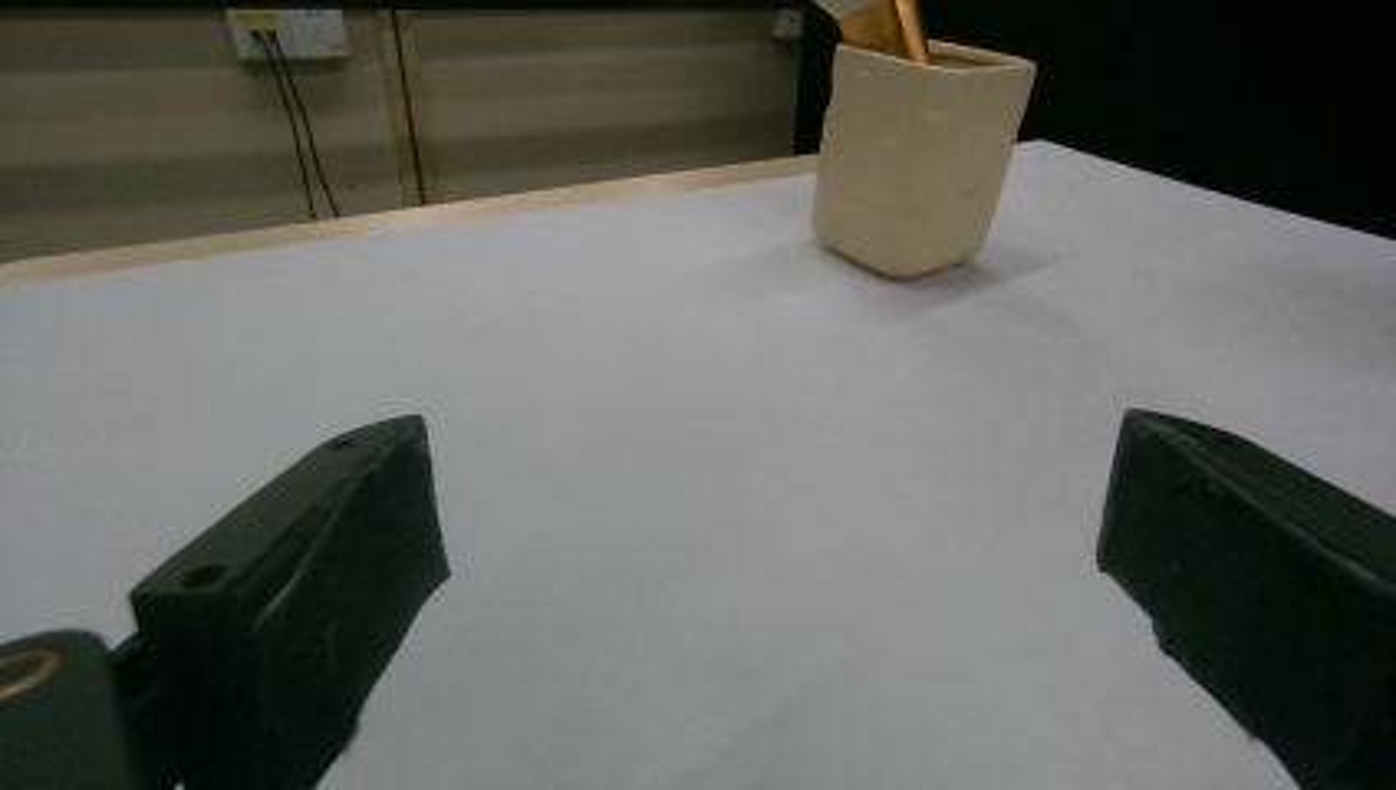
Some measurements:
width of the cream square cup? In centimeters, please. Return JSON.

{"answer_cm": 9.5}

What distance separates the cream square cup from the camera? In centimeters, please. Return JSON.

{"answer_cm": 33.7}

